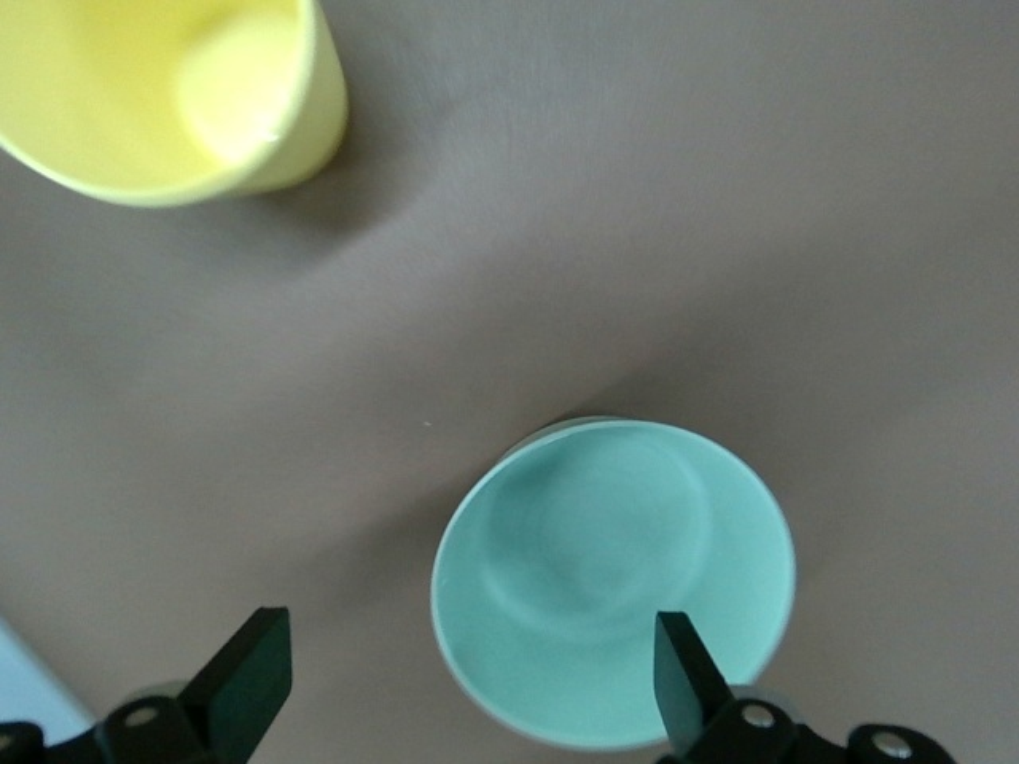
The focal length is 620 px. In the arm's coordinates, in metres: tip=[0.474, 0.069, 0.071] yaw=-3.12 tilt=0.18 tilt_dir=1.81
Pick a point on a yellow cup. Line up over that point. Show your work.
Yellow cup: pixel (139, 102)
Where the gripper would land: (479, 510)
Gap right in the image ~ -0.092 m
Gap up in the image ~ 0.138 m
Image right, in the arm's axes = (cos(yaw), sin(yaw)) = (cos(-3.12), sin(-3.12)) = (-1.000, -0.022)
Image up, in the arm's axes = (-sin(yaw), cos(yaw)) = (0.022, -1.000)
Move = gap right * image right + gap up * image up = -0.092 * (-1.000, -0.022) + 0.138 * (0.022, -1.000) = (0.095, -0.136) m
New position = tip + move = (0.474, 0.069) + (0.095, -0.136) = (0.569, -0.067) m
Distance to move = sqrt(0.095**2 + (-0.136)**2) = 0.166 m
Lined up already (within 0.02 m)? 0.166 >= 0.02, so no
